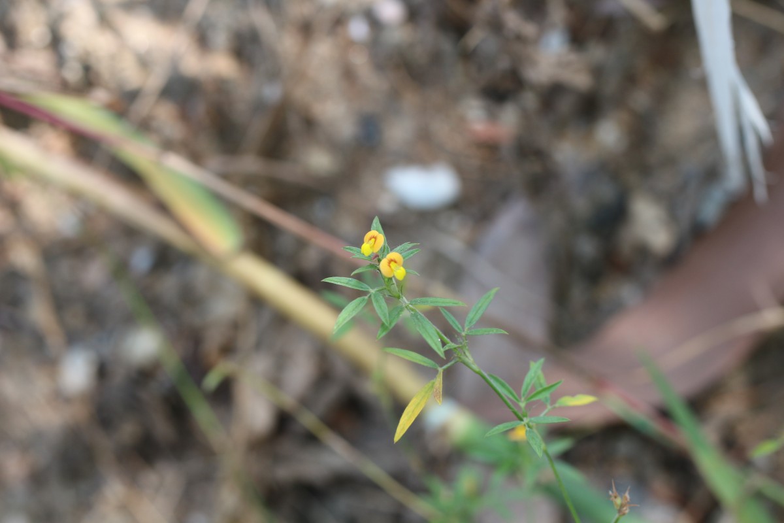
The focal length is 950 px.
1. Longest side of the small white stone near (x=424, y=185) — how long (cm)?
2.3 centimeters
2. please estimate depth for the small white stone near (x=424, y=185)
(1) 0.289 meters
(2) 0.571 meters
1
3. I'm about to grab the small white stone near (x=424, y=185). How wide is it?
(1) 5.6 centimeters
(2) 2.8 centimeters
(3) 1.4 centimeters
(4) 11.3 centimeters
3
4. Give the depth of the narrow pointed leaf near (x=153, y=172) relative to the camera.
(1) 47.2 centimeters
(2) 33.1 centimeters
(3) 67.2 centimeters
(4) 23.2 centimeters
4
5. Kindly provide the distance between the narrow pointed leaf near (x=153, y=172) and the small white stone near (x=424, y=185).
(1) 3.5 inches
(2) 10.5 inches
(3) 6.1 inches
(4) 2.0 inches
1
